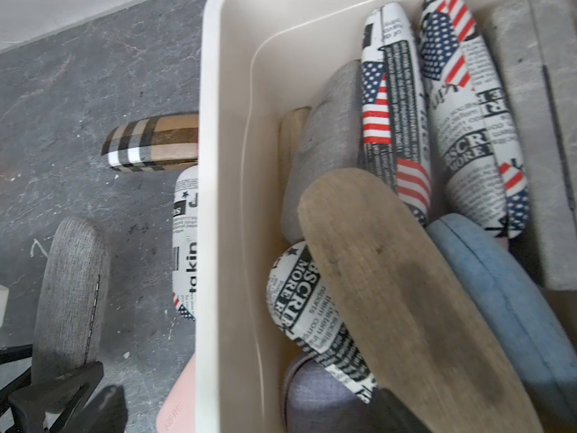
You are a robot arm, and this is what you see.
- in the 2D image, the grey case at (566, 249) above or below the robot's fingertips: above
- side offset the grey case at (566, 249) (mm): right by 174
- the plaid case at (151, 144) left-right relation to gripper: left
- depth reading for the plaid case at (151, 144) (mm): 383
